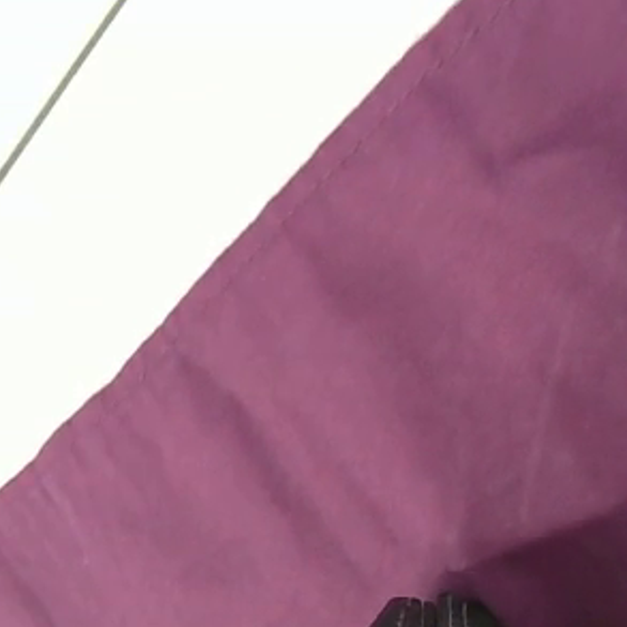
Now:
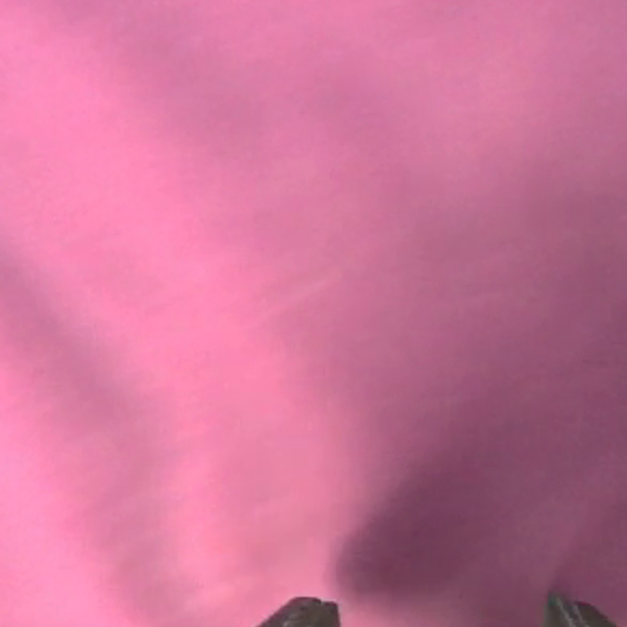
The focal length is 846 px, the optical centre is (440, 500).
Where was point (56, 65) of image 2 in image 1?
[355, 335]
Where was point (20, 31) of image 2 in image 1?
[331, 303]
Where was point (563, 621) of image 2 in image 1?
on the gripper
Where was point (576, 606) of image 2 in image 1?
on the gripper
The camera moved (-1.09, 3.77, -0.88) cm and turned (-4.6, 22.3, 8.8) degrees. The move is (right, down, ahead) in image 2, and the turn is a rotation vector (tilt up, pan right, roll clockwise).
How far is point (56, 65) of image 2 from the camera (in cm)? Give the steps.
Match in image 1: (355, 335)
Lens distortion: too large to triangulate
Depth by eye ~ 13.5 cm
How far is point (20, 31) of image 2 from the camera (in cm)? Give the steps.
Match in image 1: (331, 303)
Lens distortion: too large to triangulate
Depth by eye ~ 13.4 cm
